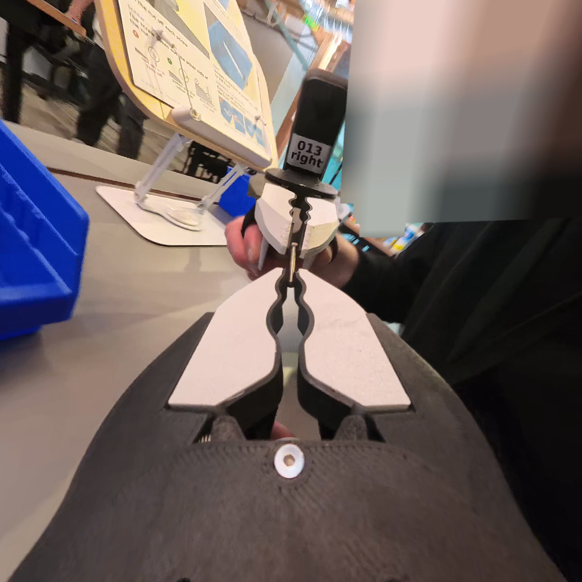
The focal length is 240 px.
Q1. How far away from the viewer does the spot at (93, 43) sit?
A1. As far as I can tell, the spot at (93, 43) is 2541 mm from the camera.

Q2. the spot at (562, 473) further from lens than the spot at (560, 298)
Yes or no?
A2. No.

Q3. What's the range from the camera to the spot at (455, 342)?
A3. The camera sees the spot at (455, 342) at a depth of 229 mm.

